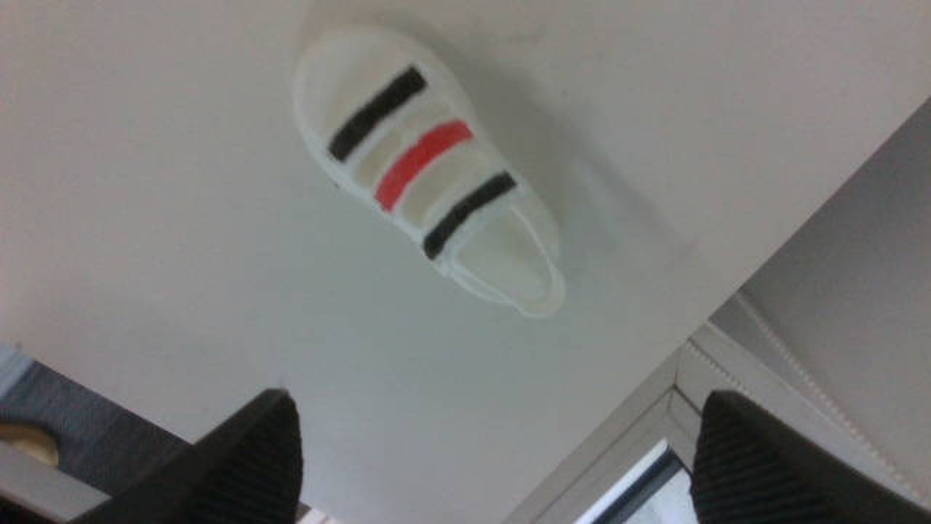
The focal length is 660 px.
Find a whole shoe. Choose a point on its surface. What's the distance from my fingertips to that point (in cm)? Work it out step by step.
Where the fingertips would meet: pixel (502, 436), depth ≈ 11.9 cm
Whole shoe: pixel (424, 184), depth ≈ 22.1 cm
Forward = object depth - fingertip depth = 22.1 - 11.9 = 10.2 cm
Right of the fingertips ≈ -2.1 cm
Down from the fingertips ≈ -5.7 cm
Straight-line distance = √(forward² + right² + down²) = √(10.2² + (-2.1)² + (-5.7)²) = 11.9 cm
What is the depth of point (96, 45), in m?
0.216
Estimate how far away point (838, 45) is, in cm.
26.8
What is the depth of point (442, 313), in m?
0.283
